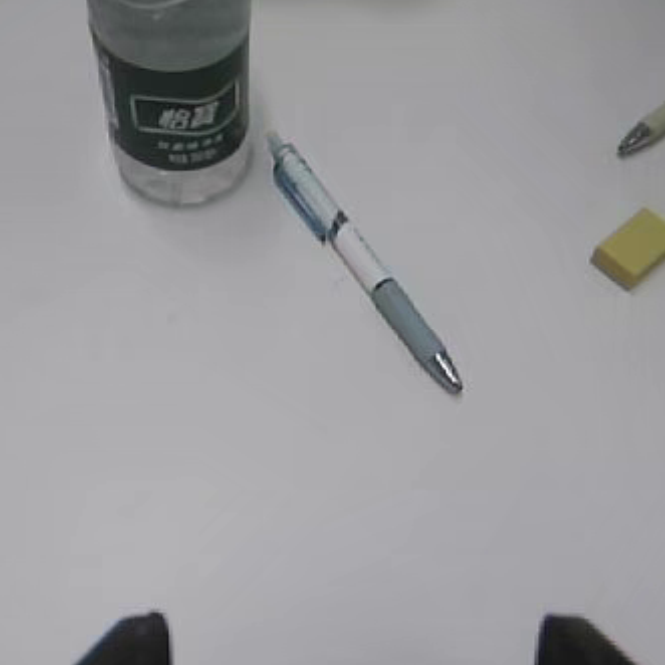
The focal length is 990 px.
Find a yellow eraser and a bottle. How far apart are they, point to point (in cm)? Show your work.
Yellow eraser: at (645, 238), depth ≈ 41.9 cm
Bottle: at (169, 35), depth ≈ 33.6 cm
Offset in the image plane ≈ 19.5 cm
Depth offset = 41.9 - 33.6 = 8.3 cm
Total distance = sqrt(offset in the image plane^2 + depth offset^2) = sqrt(19.5^2 + 8.3^2) = 21.2 cm
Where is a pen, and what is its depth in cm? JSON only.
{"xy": [308, 195], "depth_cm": 42.1}
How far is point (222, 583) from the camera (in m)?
0.347
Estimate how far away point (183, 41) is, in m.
0.339
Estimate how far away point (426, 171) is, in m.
0.442
